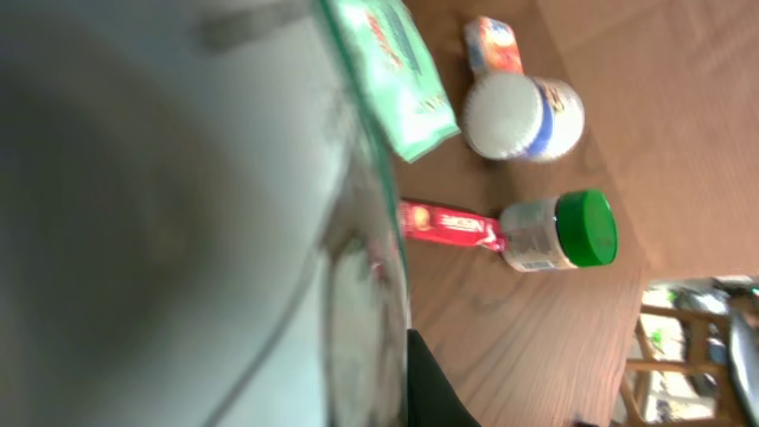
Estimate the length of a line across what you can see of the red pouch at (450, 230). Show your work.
Actual size ≈ 2.7 cm
Edge pixels: (449, 243), (454, 210)
Apparent size = √((454 - 449)² + (243 - 210)²) = 33 px
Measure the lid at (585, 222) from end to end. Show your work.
Actual size ≈ 6.1 cm
Edge pixels: (581, 191), (592, 266)
Apparent size = √((592 - 581)² + (266 - 191)²) = 76 px
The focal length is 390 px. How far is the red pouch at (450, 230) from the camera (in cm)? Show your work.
Depth = focal length × actual size / apparent size = 390 × 2.7 / 33 = 31.9 cm
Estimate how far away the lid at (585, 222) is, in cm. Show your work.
Depth = focal length × actual size / apparent size = 390 × 6.1 / 76 = 31.3 cm
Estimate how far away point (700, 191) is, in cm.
53.6
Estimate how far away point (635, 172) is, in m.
0.574
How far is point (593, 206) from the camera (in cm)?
31.4
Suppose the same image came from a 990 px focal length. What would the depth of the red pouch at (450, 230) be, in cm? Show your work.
Depth = focal length × actual size / apparent size = 990 × 2.7 / 33 = 81.0 cm
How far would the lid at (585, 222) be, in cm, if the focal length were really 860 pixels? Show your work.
Depth = focal length × actual size / apparent size = 860 × 6.1 / 76 = 69.0 cm
